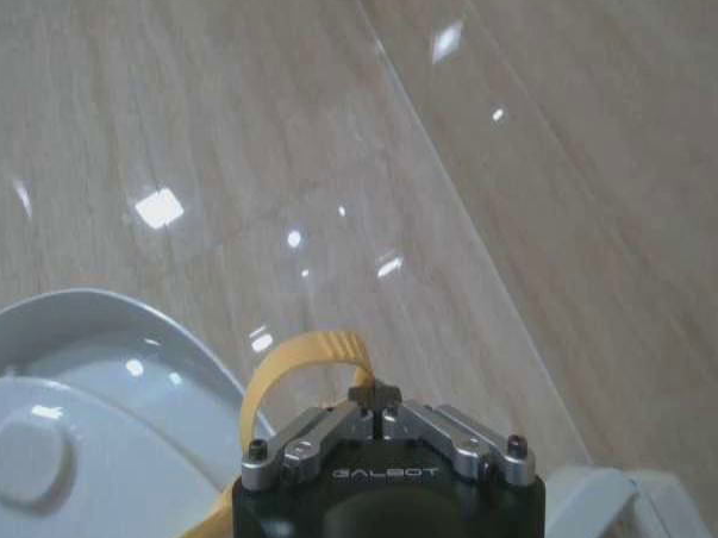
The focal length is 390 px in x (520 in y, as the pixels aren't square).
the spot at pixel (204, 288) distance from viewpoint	73 centimetres.
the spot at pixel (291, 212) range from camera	77 centimetres.
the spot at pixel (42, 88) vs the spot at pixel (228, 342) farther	The spot at pixel (42, 88).
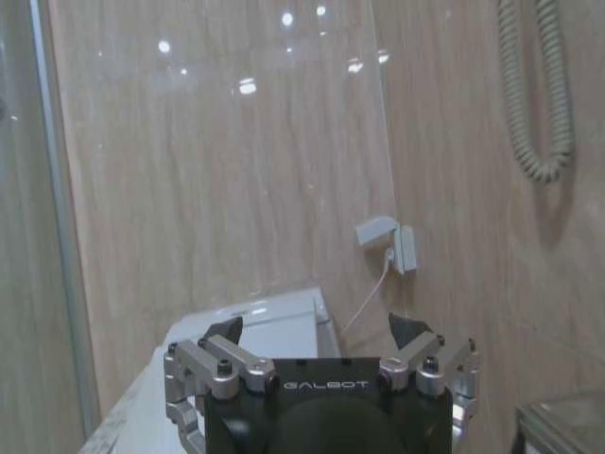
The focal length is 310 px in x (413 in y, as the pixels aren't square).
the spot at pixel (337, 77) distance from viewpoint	101 centimetres.
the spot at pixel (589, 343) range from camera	35 centimetres.
